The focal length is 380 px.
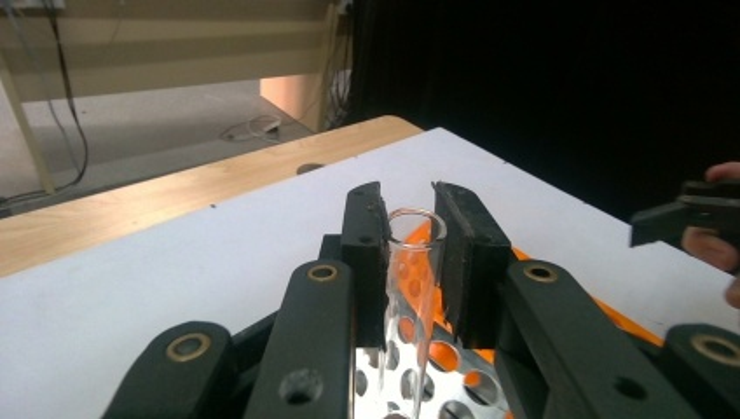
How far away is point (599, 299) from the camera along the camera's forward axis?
1.179 ft

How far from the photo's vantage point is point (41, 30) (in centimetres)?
108.0

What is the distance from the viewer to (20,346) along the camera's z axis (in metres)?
0.236

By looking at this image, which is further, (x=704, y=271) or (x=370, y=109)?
(x=370, y=109)

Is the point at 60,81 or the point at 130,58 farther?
the point at 130,58

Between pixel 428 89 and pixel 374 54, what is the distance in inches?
9.38

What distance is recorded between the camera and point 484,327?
0.276ft

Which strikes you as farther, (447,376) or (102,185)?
(102,185)

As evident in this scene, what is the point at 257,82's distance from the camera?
2.417 m

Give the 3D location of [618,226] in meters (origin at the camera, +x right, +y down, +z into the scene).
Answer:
(0.317, 0.022, 0.474)

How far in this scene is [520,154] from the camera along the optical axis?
119.9 cm

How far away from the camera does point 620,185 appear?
1.006 meters

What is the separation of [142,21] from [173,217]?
47.68 inches

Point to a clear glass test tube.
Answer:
(411, 288)

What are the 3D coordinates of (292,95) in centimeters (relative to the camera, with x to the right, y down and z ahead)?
(-40.7, -61.4, 204.1)

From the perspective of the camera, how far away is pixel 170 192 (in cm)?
41.2

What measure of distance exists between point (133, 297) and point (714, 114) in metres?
1.131

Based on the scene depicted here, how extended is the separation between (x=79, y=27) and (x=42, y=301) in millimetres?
1252
